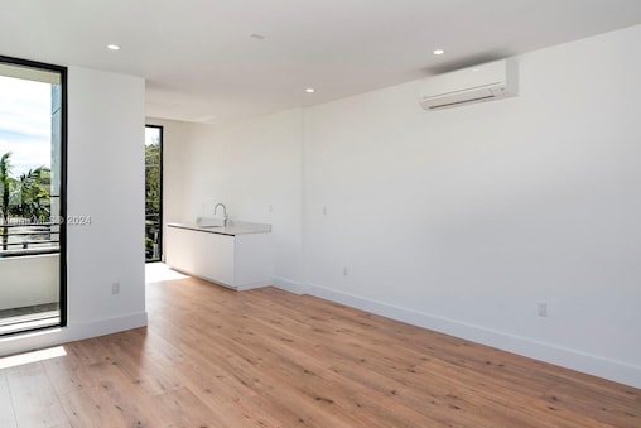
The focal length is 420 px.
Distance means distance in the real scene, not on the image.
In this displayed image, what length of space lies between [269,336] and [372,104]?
2.89 m

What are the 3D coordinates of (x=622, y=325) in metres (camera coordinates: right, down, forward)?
(2.28, 0.84, 3.08)

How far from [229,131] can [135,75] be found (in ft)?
10.0

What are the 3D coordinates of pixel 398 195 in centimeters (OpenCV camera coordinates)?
(88, -21, 471)

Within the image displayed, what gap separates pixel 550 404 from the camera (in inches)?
110

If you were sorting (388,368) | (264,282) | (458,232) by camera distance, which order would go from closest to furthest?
1. (388,368)
2. (458,232)
3. (264,282)

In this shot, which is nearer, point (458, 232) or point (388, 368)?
point (388, 368)

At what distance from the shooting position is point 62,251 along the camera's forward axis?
162 inches

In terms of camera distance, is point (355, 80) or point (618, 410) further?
point (355, 80)

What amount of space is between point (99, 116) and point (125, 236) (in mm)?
1227

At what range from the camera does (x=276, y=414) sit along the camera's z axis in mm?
2690

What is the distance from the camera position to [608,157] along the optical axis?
3.14 m

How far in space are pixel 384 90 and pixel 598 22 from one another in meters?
2.29

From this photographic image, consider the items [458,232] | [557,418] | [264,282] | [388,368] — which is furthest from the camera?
[264,282]

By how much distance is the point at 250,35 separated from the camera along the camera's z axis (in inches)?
127

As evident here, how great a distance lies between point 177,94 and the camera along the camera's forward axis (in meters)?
5.20

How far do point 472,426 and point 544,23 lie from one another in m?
2.77

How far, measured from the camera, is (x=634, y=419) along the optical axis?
2581 millimetres

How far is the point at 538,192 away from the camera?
139 inches

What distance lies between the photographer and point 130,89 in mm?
4415

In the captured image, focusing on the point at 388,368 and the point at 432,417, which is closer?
the point at 432,417

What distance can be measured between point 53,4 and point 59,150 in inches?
68.4

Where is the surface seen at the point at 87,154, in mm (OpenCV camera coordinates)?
(-2277, -580, 4205)
